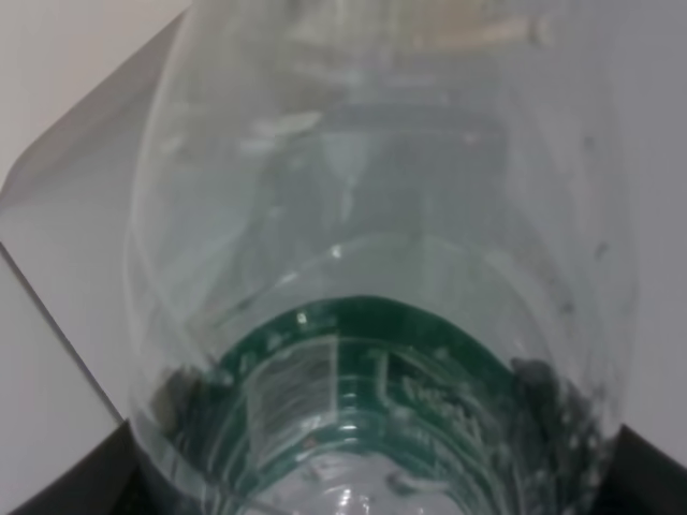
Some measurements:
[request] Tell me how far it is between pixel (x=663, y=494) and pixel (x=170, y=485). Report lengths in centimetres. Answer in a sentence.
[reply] The real-world distance between pixel (x=663, y=494) and pixel (x=170, y=485) is approximately 6.3cm.
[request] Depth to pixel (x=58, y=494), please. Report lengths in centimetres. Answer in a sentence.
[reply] Pixel (x=58, y=494) is at a depth of 7.8cm.
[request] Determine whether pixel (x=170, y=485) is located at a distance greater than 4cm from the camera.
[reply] yes
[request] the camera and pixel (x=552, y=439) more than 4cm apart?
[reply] yes
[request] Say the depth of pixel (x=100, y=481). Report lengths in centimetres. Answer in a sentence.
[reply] Relative to the camera, pixel (x=100, y=481) sits at a depth of 8.1cm.
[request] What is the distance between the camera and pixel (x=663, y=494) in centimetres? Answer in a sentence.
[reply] Pixel (x=663, y=494) is at a depth of 7.5cm.
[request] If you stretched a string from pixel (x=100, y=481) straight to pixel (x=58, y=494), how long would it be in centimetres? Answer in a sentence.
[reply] Measured point to point, pixel (x=100, y=481) and pixel (x=58, y=494) are 0.5cm apart.
